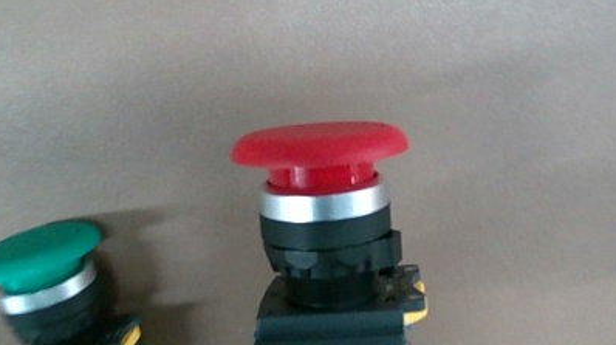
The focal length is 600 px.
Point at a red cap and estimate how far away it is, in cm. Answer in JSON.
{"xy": [307, 158], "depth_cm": 12.3}
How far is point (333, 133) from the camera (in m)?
0.13
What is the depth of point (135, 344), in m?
0.21
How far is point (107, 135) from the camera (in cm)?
20.4
